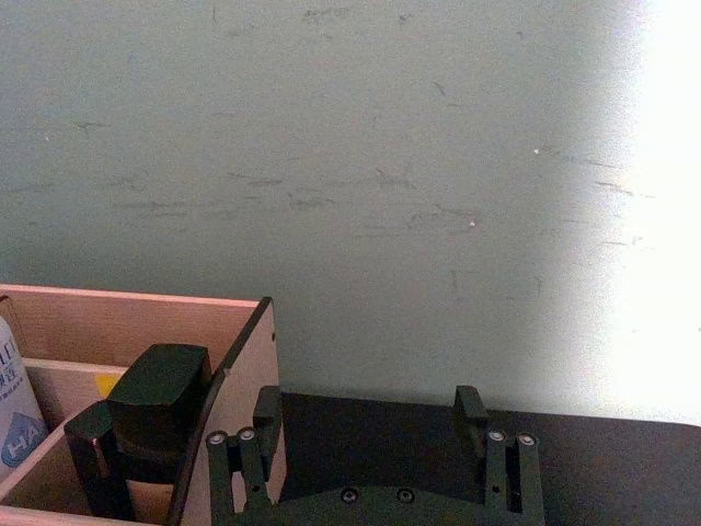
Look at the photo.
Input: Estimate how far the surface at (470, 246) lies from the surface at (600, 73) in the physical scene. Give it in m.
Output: 0.134 meters
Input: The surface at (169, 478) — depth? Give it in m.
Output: 0.166 meters
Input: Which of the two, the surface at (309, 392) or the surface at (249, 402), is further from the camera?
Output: the surface at (309, 392)
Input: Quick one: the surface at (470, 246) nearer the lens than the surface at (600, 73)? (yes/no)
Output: no
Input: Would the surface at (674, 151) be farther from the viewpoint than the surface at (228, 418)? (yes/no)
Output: yes
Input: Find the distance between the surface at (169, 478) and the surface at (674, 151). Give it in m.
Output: 0.338 meters
